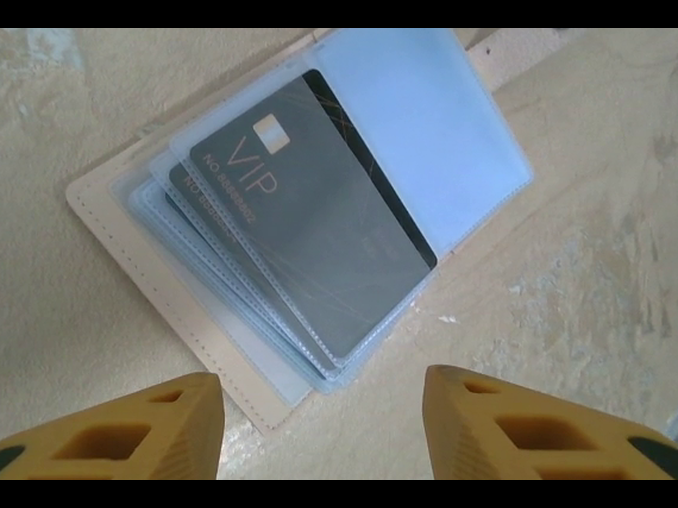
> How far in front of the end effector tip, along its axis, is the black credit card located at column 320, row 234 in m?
about 0.074 m
